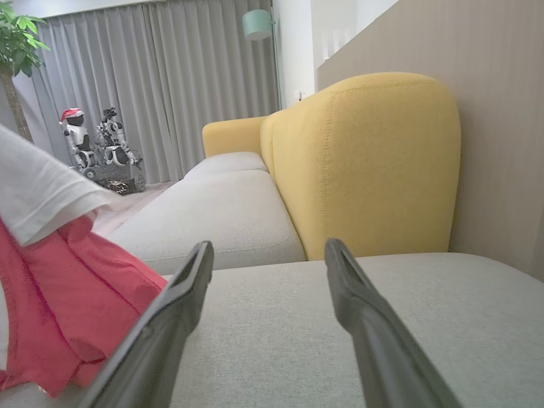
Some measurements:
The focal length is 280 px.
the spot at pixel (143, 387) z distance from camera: 0.06 m.
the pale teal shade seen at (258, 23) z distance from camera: 2.93 m.
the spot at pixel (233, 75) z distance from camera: 3.54 m.
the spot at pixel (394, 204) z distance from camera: 0.57 m.
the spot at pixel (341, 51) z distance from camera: 1.30 m.
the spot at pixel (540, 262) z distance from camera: 0.45 m.
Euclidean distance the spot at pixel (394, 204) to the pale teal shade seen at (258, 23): 3.00 m.
